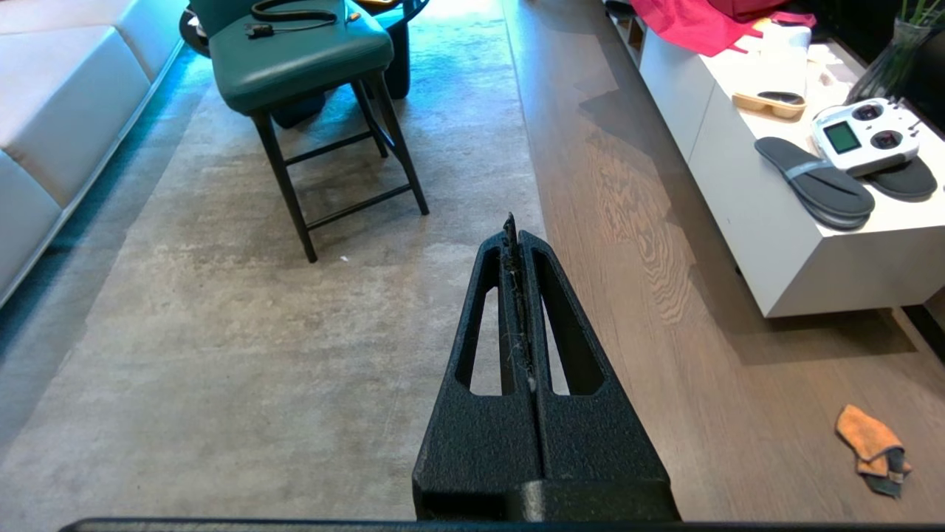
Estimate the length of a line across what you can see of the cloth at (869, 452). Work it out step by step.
Actual size ~ 10.0 cm
Opposite edges: (855, 464), (893, 434)
Size in the image = sqrt((893 - 855)**2 + (464 - 434)**2) = 48 px
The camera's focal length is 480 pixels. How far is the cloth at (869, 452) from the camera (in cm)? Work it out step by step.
Depth = focal length * actual size / size in the image = 480 * 10.0 / 48 = 100.0 cm
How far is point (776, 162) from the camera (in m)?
1.001
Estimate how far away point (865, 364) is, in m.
1.153
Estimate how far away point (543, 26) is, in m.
2.314
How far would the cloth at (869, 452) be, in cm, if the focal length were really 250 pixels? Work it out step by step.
Depth = focal length * actual size / size in the image = 250 * 10.0 / 48 = 52.1 cm
